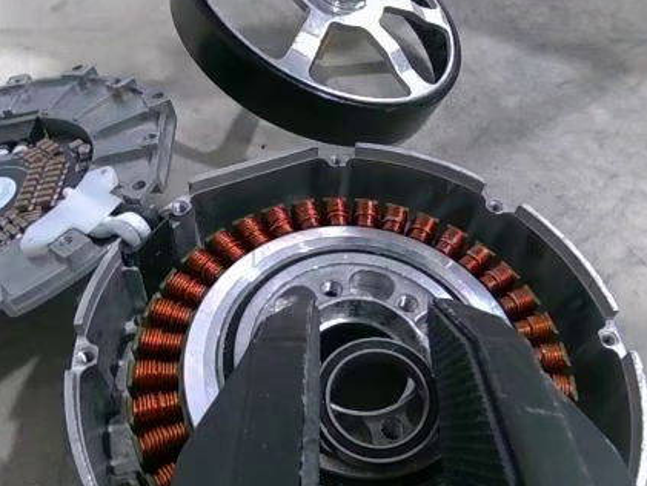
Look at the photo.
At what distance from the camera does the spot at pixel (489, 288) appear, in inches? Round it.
5 in

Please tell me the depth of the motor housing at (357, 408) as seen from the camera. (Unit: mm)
109 mm

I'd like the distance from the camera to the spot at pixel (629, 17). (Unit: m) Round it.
0.22 m

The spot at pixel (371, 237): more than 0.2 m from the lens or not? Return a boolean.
False

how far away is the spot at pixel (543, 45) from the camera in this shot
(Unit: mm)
200 mm

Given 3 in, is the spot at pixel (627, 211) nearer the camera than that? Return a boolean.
False

